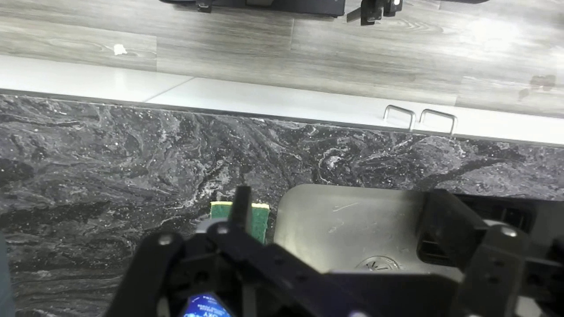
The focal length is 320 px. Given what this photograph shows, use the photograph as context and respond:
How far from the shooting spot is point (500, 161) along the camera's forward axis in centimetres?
49.9

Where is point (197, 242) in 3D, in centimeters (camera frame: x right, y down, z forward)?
(-3.0, 2.9, 11.5)

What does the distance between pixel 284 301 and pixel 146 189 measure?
399mm

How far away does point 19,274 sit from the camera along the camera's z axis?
45.2 centimetres

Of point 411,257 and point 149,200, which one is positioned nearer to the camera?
point 149,200

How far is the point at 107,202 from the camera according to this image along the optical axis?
17.14 inches

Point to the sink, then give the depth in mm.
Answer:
(326, 231), 672 mm

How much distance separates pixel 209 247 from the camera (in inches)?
4.36

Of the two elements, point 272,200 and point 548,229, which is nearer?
point 272,200

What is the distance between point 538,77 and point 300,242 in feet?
4.868

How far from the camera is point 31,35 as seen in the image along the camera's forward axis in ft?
3.496

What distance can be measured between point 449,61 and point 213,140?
1.299m

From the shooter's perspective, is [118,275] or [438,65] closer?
[118,275]

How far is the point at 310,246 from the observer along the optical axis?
0.679m

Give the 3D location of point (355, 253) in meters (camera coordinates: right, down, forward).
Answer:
(0.160, 0.203, 0.701)

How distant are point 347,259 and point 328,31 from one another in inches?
35.19

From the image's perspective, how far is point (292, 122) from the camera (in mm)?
431

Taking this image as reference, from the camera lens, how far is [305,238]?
0.671 m
